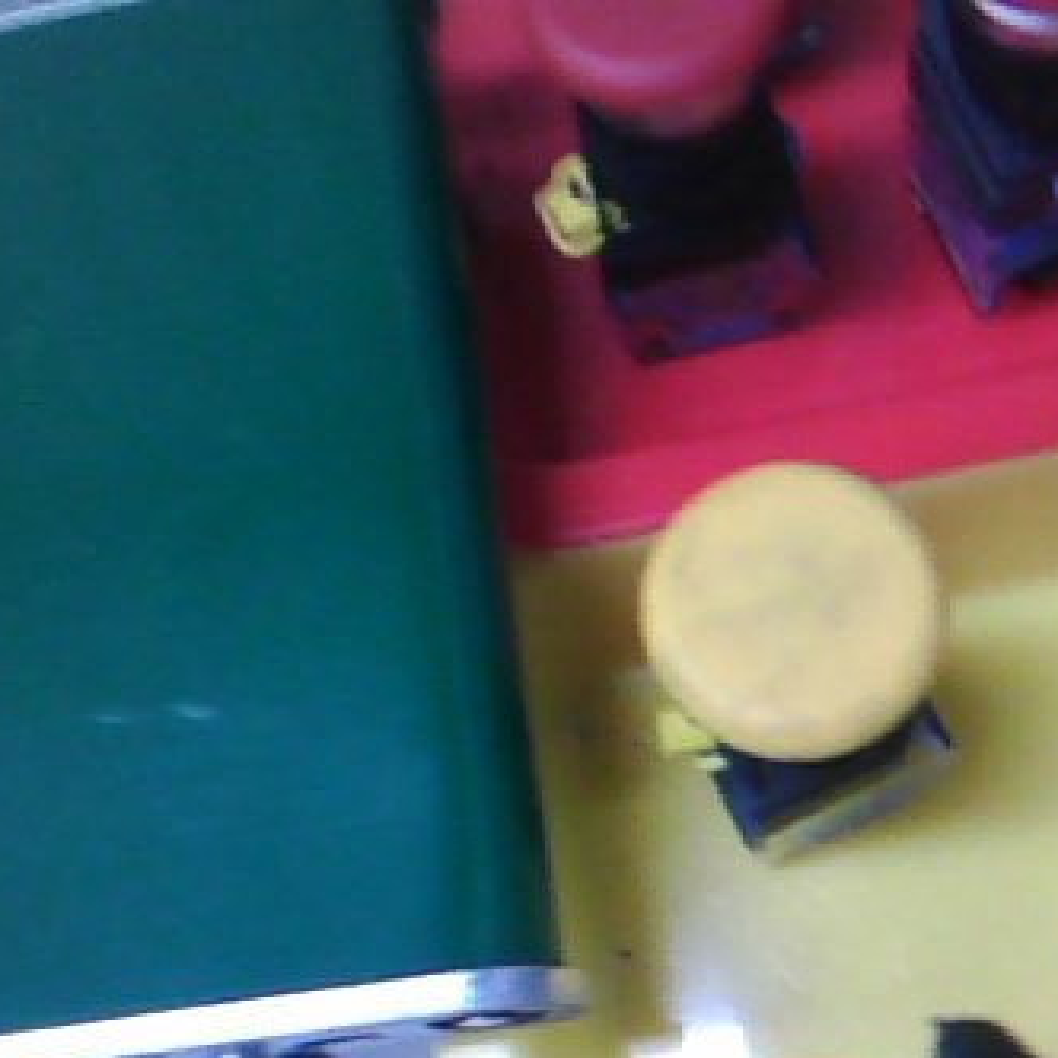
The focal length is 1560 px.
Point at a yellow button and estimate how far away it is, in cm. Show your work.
Pixel: (791, 597)
Endpoints: (642, 611), (941, 611)
Span in pixels = 941 − 642 = 299 px
Actual span ≈ 3.7 cm
Depth = focal length × actual span ÷ span in pixels = 1560 × 3.7 ÷ 299 = 19.3 cm
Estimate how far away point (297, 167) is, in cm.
22.7
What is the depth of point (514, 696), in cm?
21.1
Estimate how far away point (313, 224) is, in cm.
22.4
